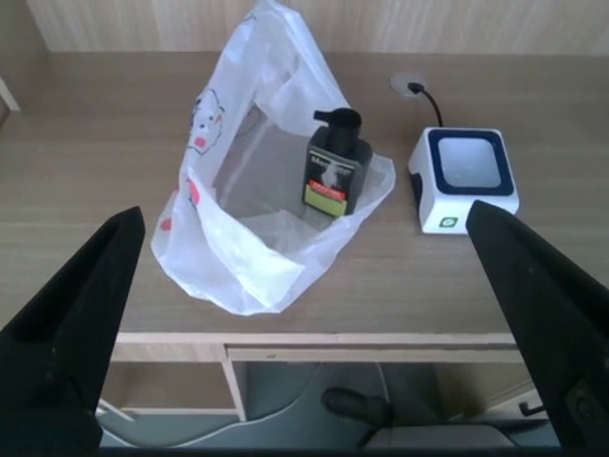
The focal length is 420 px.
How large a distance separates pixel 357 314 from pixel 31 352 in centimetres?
38.7

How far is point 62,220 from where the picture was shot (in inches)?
18.38

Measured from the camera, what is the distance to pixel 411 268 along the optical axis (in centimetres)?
48.0

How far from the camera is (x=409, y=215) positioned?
1.709 ft

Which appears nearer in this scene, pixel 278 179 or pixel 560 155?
pixel 278 179

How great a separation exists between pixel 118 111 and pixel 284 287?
383 mm

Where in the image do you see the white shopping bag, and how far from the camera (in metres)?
(229,243), 0.372 metres

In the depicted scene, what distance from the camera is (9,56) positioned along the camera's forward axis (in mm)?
539

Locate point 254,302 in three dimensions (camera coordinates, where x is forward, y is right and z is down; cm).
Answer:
(39.5, -4.9, 7.0)

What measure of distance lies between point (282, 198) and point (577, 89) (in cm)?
50.7

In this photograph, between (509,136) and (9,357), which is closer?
(9,357)

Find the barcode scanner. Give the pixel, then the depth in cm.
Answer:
(464,177), 48.4 cm

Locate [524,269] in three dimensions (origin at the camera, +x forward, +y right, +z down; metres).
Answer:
(0.105, 0.051, 0.010)

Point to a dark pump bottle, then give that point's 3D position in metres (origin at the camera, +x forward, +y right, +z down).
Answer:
(334, 165), at (0.438, 0.028, -0.063)

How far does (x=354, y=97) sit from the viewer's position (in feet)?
2.09

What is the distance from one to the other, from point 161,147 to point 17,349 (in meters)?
0.51

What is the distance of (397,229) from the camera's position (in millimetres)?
508

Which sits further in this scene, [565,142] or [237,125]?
[565,142]

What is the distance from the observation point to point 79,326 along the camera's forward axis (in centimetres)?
8.3

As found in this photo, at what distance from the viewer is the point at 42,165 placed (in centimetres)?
51.0
